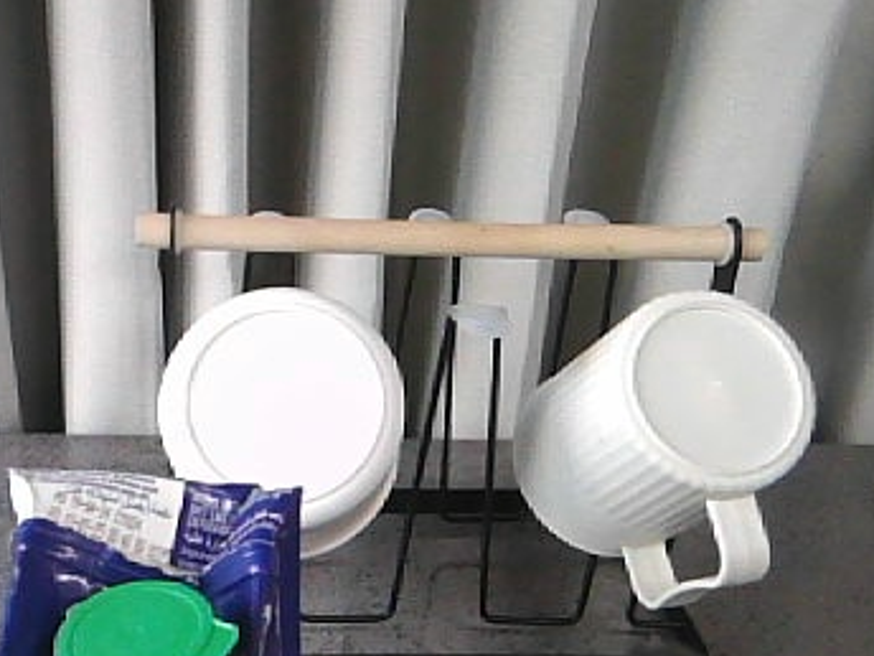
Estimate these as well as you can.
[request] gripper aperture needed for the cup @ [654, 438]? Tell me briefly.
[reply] It's about 111 mm across.
